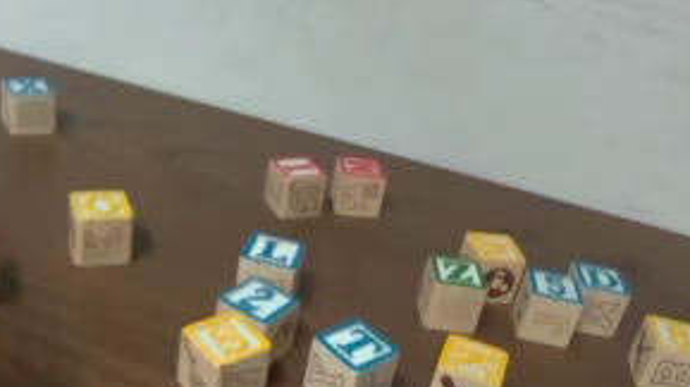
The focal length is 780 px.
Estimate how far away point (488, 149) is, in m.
0.613
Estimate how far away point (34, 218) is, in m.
0.451
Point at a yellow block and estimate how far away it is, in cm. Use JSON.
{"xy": [473, 361], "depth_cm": 36.1}
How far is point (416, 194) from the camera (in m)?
0.576
